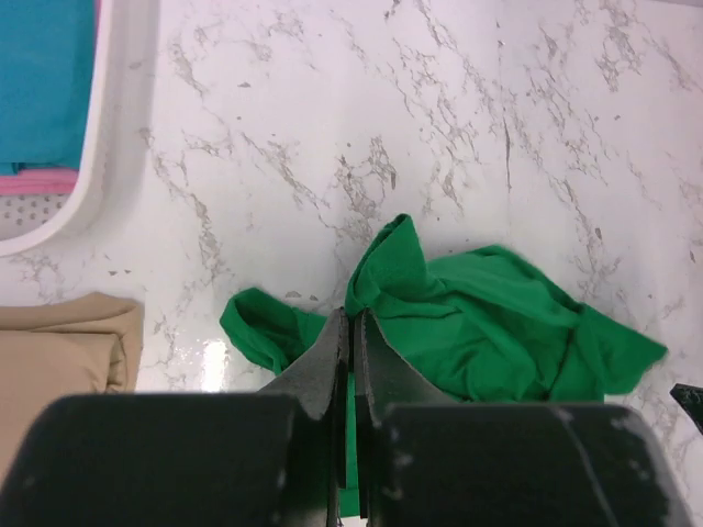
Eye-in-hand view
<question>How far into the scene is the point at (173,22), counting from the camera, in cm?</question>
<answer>roughly 45.0 centimeters</answer>
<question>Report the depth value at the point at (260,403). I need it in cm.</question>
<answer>roughly 3.4 centimeters</answer>
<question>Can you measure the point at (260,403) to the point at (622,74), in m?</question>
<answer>roughly 0.657 meters</answer>
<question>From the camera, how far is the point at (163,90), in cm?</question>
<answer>roughly 43.8 centimeters</answer>
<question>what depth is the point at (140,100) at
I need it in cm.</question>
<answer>roughly 43.2 centimeters</answer>
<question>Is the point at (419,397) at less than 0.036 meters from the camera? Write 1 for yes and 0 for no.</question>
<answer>0</answer>
